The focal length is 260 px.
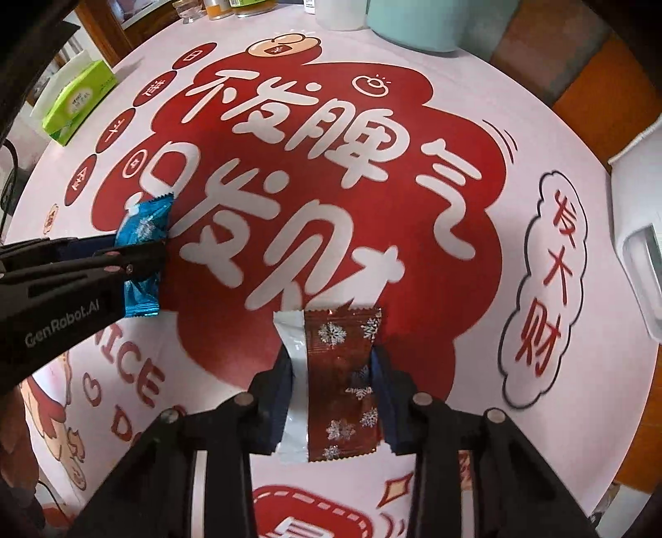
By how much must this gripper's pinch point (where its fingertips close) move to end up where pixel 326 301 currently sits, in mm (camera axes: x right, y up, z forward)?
(-4, 28, 5)

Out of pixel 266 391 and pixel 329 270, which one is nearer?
pixel 266 391

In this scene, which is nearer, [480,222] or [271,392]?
[271,392]

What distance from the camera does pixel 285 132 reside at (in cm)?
15.2

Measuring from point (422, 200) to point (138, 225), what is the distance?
0.177 meters

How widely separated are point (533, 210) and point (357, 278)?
156mm

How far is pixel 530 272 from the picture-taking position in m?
0.138

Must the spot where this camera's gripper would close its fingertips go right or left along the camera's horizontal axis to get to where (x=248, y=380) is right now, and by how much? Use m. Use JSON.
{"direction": "left", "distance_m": 0.047}

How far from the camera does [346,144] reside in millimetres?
150

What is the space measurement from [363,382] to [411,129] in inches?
6.75

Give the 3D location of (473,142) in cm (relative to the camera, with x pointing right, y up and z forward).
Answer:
(11.2, 11.3, 15.4)

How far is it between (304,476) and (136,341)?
0.137 m

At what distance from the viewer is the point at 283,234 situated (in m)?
0.140

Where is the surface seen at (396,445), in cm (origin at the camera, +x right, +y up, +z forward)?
(2.0, -4.9, 6.5)

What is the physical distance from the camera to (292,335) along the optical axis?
116mm

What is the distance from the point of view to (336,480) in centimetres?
11.7

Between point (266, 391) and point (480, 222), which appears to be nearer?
point (266, 391)

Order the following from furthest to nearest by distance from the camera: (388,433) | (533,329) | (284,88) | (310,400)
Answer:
1. (284,88)
2. (533,329)
3. (310,400)
4. (388,433)

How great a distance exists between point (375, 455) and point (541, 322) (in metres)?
0.144

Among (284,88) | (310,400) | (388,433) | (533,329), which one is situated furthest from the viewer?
(284,88)

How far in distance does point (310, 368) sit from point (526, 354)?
0.143m

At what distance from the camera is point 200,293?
0.440 feet

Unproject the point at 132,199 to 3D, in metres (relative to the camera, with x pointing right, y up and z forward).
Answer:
(-0.156, 0.067, 0.144)

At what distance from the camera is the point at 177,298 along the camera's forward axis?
13.3 centimetres

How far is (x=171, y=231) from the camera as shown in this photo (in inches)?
5.52

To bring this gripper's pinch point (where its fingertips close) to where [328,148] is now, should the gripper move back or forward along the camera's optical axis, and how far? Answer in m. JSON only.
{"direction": "forward", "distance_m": 0.020}

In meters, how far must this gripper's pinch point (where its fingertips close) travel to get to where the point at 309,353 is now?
0.019
